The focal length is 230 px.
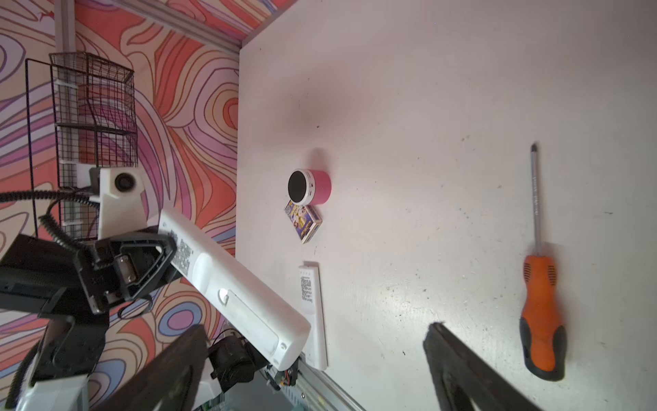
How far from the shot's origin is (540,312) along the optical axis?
205mm

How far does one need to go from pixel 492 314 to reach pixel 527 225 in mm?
97

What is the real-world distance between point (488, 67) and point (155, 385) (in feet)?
1.152

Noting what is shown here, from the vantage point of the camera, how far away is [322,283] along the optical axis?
1.471 feet

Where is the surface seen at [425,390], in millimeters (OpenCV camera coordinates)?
(147, 230, 306)

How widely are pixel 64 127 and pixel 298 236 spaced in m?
0.550

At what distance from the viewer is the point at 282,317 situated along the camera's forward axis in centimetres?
18.2

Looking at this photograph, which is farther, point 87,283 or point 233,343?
point 233,343

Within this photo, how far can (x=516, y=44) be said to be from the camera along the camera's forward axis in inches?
9.16

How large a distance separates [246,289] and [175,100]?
2.203 feet

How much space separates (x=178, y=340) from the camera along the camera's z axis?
0.081m

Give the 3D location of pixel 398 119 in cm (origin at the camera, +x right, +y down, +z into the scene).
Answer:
(11.8, -11.4, 32.7)

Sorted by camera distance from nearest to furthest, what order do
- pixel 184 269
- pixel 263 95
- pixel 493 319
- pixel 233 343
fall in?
pixel 184 269 → pixel 493 319 → pixel 233 343 → pixel 263 95

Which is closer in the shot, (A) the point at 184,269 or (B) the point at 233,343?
(A) the point at 184,269

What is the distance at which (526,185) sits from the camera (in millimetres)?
229

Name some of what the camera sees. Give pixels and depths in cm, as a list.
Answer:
- white remote control (241, 295): 19.2 cm

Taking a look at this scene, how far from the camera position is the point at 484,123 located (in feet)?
0.831

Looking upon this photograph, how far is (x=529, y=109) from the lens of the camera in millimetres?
226
